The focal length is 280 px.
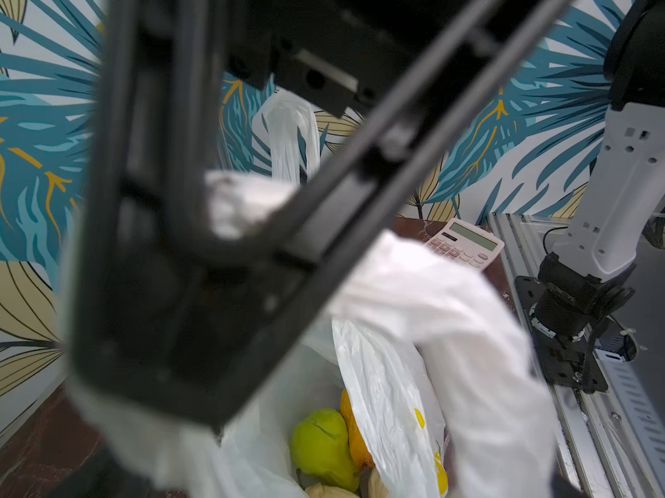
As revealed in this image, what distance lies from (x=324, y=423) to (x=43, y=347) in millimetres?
477

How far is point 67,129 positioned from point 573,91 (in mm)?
911

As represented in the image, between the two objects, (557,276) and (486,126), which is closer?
(557,276)

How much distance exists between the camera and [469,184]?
70.9 cm

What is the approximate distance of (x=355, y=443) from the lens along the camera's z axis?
0.29 metres

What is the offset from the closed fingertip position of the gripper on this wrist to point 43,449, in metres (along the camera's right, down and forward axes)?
(-0.387, 0.207, 0.255)

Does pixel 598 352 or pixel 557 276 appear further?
pixel 598 352

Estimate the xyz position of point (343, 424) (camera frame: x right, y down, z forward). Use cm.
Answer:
(1.0, 18.2, 31.1)

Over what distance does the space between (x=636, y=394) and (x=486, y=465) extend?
0.53 m

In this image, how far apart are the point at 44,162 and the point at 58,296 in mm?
205

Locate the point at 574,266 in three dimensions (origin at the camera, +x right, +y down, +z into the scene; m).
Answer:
(0.307, 0.020, 0.383)

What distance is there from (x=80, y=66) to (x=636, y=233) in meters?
0.80

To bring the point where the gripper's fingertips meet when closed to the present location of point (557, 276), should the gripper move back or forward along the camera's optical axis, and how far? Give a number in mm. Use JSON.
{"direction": "forward", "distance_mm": 310}

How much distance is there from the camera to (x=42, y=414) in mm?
383

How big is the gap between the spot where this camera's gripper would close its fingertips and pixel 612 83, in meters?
0.37

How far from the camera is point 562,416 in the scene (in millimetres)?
392

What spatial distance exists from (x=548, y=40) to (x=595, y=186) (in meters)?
0.36

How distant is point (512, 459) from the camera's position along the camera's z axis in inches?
2.72

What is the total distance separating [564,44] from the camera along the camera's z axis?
0.53 meters

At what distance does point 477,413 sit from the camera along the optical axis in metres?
0.07

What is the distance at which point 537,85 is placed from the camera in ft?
1.87

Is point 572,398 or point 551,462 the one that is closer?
point 551,462

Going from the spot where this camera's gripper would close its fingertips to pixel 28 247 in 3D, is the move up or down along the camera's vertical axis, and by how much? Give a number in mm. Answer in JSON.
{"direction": "up", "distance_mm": 53}

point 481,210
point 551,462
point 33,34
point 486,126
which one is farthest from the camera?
point 481,210

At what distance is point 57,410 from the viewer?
38.7 centimetres

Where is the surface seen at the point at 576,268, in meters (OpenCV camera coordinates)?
(0.309, 0.023, 0.383)

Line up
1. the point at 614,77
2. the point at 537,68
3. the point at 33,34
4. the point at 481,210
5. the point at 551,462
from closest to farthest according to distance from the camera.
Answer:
the point at 551,462 < the point at 614,77 < the point at 33,34 < the point at 537,68 < the point at 481,210
